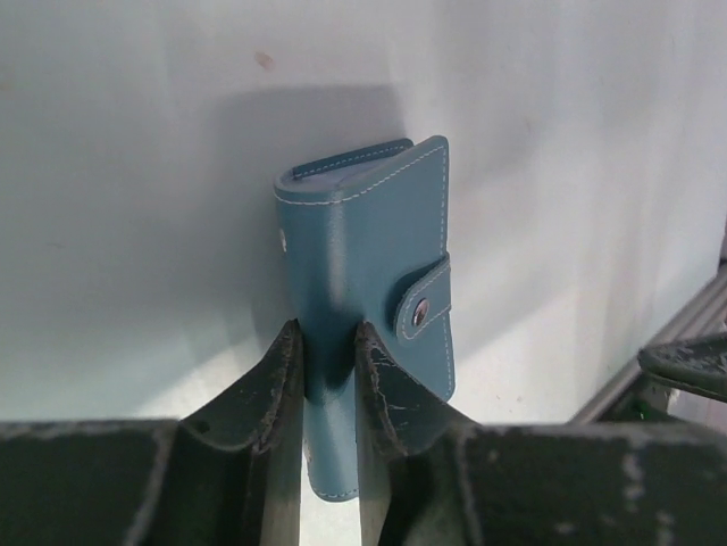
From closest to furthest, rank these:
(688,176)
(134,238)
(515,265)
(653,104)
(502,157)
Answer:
(134,238) < (502,157) < (515,265) < (653,104) < (688,176)

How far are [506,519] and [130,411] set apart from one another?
128 mm

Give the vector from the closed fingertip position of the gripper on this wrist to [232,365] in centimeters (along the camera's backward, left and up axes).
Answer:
(-0.2, 3.1, -1.1)

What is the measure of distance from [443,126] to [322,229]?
0.327 ft

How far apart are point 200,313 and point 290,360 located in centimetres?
4.4

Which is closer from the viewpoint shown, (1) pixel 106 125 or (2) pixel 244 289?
(1) pixel 106 125

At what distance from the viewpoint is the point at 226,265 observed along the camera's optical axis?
143mm

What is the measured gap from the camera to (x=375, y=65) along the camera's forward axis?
165 mm

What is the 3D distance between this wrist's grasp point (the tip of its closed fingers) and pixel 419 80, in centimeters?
9.9

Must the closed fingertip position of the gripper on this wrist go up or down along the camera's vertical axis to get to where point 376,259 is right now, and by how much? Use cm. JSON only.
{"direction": "up", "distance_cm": 2.2}

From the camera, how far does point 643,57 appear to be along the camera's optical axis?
306 millimetres

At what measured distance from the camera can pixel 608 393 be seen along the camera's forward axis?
385 mm

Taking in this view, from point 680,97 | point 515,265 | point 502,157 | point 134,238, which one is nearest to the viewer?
point 134,238

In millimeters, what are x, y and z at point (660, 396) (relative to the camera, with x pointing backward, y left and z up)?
(-434, -256, -107)

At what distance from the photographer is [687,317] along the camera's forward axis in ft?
1.627

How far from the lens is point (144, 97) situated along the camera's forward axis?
0.385 ft

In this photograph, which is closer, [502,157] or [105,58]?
[105,58]

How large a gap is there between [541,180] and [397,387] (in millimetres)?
194

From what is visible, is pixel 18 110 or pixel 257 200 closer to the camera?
pixel 18 110

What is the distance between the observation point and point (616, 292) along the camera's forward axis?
35.9cm

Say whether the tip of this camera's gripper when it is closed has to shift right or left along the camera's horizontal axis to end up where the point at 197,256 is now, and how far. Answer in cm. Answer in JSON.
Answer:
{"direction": "left", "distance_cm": 3.7}

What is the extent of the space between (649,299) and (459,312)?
262 mm

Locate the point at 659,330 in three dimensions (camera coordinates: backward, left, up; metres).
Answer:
(-0.449, -0.264, -0.051)

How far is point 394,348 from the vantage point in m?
0.155

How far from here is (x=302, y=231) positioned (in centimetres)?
11.8

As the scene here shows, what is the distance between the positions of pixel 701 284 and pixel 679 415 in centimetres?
14.0

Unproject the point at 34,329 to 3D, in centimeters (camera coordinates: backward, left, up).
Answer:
(-11.1, 7.8, -1.3)
